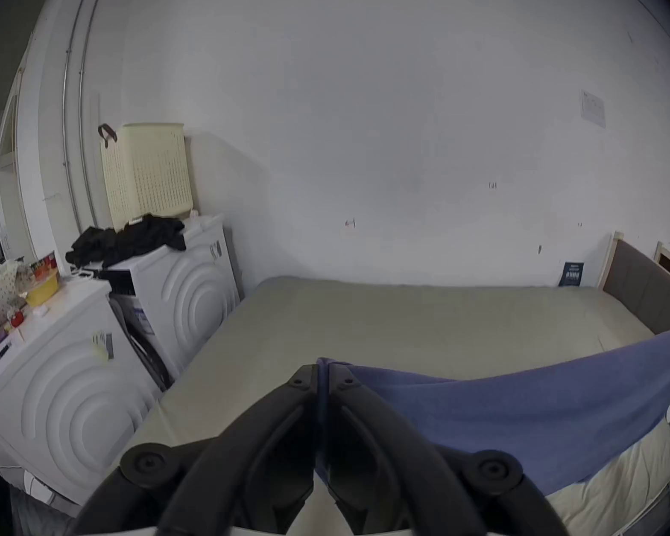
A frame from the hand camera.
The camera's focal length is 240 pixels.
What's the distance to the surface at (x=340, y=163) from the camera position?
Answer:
97.4 centimeters, roughly.
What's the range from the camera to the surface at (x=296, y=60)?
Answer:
Somewhere near 79.0 centimeters.
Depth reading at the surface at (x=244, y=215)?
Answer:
About 116.0 centimeters from the camera.
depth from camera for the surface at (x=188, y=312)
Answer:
Close to 82.2 centimeters.
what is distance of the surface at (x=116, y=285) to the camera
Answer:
I'd estimate 57.4 centimeters.
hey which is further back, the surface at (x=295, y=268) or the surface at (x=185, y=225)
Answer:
Farther: the surface at (x=295, y=268)
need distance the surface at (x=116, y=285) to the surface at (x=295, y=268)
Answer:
Best guess: 83.4 centimeters.
